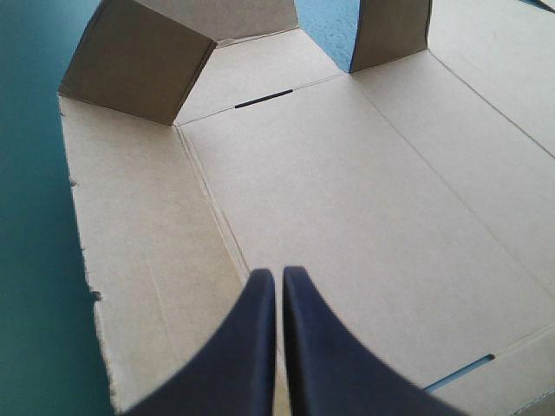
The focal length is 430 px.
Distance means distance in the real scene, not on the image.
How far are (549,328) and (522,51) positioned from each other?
0.31 metres

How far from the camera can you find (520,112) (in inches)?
15.06

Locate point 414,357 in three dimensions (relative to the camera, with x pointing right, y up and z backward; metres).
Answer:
(0.077, -0.093, -0.236)

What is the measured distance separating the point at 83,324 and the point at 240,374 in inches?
8.63

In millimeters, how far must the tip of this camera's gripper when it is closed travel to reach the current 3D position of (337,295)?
147

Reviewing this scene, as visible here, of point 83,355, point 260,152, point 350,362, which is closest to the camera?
point 350,362

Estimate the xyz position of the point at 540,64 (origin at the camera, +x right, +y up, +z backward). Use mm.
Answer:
(266, 122, -432)

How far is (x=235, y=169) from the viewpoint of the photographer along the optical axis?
0.32 m

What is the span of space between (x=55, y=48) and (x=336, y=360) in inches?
18.21

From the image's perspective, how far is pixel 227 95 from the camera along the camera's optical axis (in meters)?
0.38

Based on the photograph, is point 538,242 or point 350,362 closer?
point 350,362

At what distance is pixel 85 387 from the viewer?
0.760 feet

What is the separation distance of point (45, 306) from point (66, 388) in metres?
0.05

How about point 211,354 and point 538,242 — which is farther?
point 538,242

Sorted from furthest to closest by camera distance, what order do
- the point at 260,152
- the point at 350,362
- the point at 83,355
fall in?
the point at 260,152
the point at 83,355
the point at 350,362

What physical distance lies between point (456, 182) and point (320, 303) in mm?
269

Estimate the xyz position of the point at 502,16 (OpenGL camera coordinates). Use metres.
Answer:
(0.259, 0.194, -0.492)

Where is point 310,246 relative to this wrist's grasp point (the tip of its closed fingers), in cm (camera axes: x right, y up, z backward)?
(2.3, -0.8, -16.0)

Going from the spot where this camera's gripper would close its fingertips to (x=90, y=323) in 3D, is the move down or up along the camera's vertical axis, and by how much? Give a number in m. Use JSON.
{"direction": "down", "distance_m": 0.049}

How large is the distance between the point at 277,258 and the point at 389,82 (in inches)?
8.85

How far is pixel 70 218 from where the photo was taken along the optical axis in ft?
0.99

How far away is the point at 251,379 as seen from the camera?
0.222 ft

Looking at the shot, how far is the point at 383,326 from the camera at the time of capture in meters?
0.25

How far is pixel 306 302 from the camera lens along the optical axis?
9.5 cm

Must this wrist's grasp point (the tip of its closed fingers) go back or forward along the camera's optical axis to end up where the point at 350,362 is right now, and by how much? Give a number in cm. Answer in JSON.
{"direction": "back", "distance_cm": 4.8}

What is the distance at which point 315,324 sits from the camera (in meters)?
0.09

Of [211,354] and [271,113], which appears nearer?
[211,354]
